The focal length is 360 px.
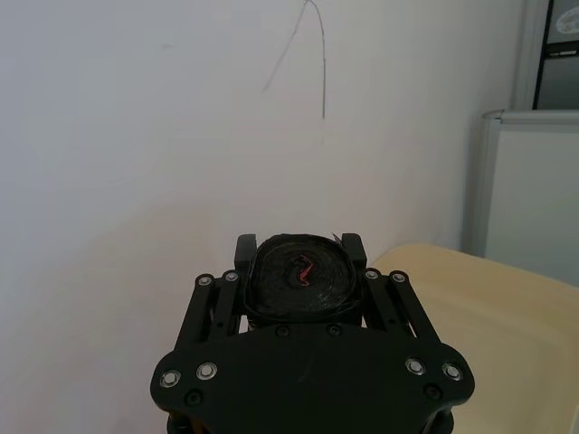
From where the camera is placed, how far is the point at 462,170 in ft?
2.479

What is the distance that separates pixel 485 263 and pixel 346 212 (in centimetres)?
22.2

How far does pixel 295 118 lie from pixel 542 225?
0.649 metres

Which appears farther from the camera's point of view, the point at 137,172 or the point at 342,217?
the point at 342,217

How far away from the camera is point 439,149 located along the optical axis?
2.069 feet

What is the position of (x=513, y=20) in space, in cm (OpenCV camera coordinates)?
(49.3, -43.4, 77.3)

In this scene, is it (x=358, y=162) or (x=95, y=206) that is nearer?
(x=95, y=206)

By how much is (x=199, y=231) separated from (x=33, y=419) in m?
0.166

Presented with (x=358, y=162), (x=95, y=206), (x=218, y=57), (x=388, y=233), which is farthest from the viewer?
(x=388, y=233)

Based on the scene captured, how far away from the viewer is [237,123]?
0.299 metres

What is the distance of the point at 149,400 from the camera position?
0.953ft

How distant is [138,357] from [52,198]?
14.0 cm

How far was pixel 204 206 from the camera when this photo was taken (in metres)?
0.303

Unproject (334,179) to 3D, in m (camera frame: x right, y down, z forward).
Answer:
(0.054, -0.046, 0.424)

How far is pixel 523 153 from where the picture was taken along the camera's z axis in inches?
27.74

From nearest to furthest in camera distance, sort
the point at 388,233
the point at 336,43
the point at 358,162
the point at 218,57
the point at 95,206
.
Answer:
the point at 95,206 → the point at 218,57 → the point at 336,43 → the point at 358,162 → the point at 388,233

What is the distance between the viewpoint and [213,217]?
0.314 m

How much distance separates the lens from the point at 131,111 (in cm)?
23.2

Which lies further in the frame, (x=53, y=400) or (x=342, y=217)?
(x=342, y=217)

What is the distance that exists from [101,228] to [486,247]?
0.811 m

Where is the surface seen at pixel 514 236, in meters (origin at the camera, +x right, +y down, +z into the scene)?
(0.489, 0.039, 0.765)

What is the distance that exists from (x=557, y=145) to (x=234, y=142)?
2.187 feet

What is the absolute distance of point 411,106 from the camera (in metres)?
0.515
